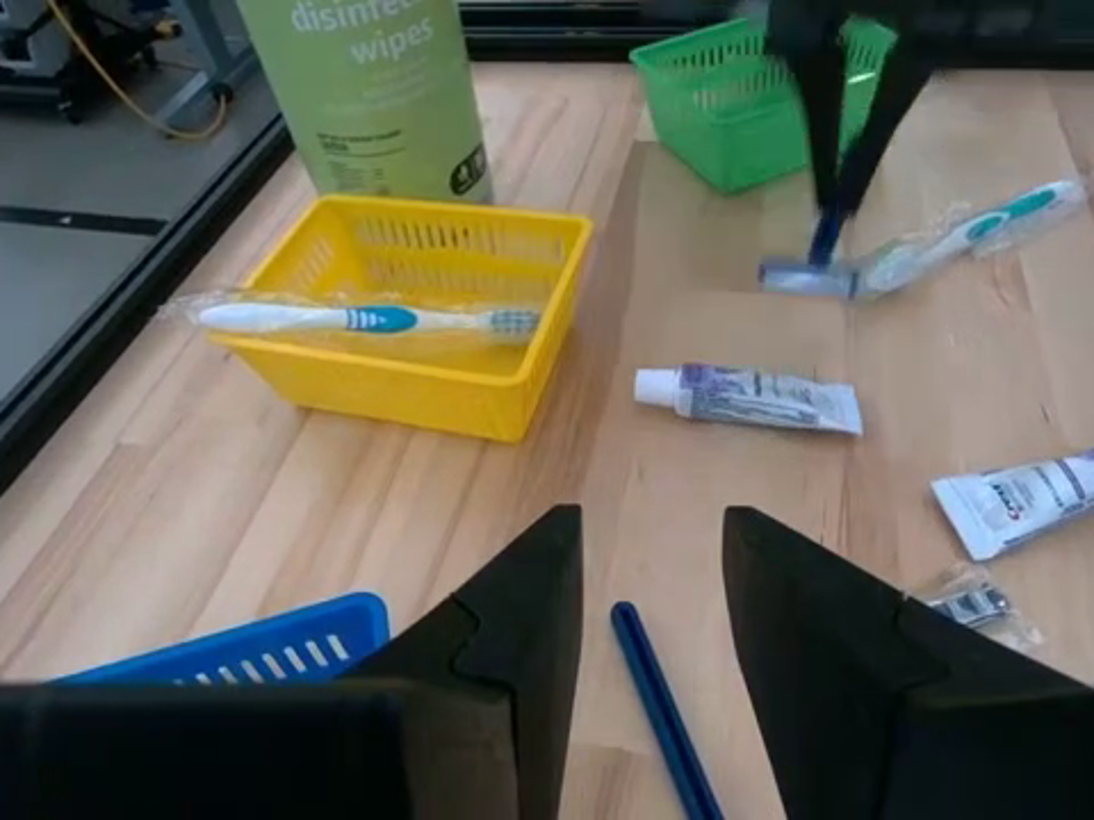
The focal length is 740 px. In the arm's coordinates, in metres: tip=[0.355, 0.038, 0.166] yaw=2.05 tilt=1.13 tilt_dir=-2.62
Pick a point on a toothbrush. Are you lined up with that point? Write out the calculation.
Toothbrush: pixel (368, 322)
Spot straight below the gripper: below the picture
Error right in the picture ~ -0.123 m
Error up in the picture ~ 0.208 m
Picture right, in the arm's axes = (cos(yaw), sin(yaw)) = (cos(2.05), sin(2.05)) = (-0.461, 0.887)
Picture up, in the arm's axes = (-sin(yaw), cos(yaw)) = (-0.887, -0.461)
Move = error right * picture right + error up * picture up = -0.123 * (-0.461, 0.887) + 0.208 * (-0.887, -0.461) = (-0.128, -0.205) m
Target = tip + move = (0.355, 0.038) + (-0.128, -0.205) = (0.227, -0.167) m
Distance to move = sqrt((-0.128)**2 + (-0.205)**2) = 0.242 m
Lined up (within 0.02 m)? 0.242 >= 0.02, so no
